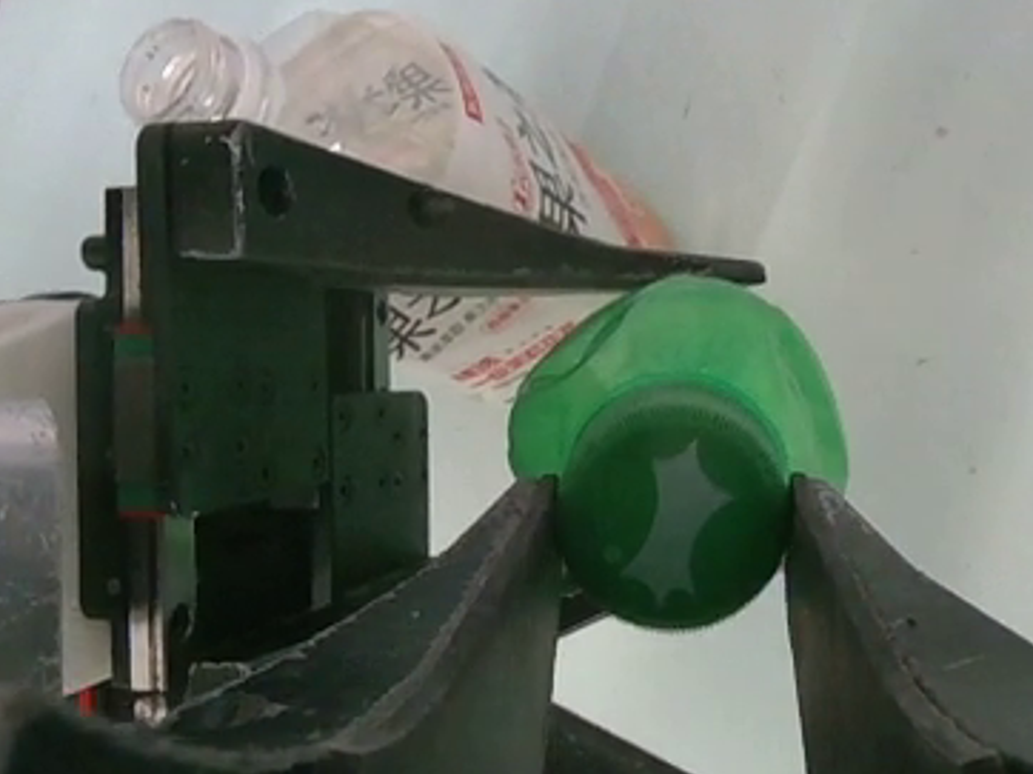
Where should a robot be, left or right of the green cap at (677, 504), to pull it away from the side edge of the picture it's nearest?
Left

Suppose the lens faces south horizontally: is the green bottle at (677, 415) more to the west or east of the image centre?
West

